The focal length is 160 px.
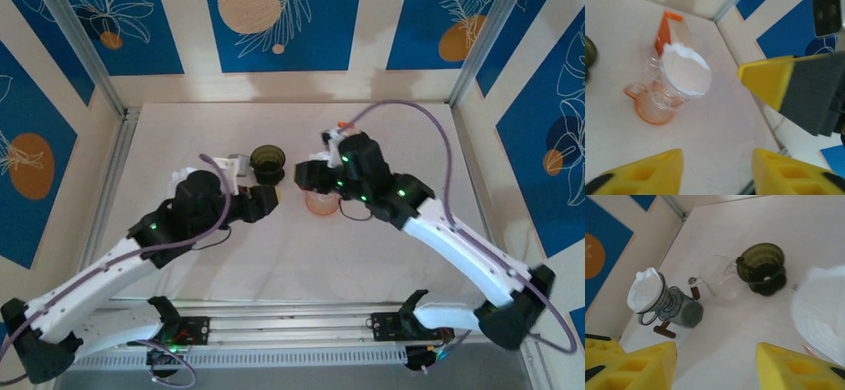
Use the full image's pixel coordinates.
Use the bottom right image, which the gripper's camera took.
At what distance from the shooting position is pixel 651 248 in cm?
73.8

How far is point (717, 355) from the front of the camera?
39.8 cm

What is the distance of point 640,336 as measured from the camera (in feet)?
1.88

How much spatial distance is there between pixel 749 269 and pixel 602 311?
591mm

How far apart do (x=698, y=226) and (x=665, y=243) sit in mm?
219

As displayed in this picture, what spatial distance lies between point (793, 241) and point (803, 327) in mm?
321

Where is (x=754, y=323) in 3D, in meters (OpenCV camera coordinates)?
(0.098, 0.074, 0.384)

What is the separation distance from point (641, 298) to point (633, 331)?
0.33 m

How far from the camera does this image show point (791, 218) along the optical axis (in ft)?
1.49

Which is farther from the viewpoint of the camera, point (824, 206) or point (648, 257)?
point (648, 257)

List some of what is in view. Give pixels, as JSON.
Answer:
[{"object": "clear glass jug", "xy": [725, 288]}]

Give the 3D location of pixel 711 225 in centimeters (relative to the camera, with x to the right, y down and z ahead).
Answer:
(-1.2, -26.5, 63.1)

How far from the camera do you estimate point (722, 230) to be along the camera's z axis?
58.2 cm

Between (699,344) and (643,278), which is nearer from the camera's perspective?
(643,278)

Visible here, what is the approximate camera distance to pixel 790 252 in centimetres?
41.2

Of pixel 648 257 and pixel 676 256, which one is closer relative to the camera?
pixel 676 256

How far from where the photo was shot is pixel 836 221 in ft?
1.26

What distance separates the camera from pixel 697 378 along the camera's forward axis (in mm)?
399
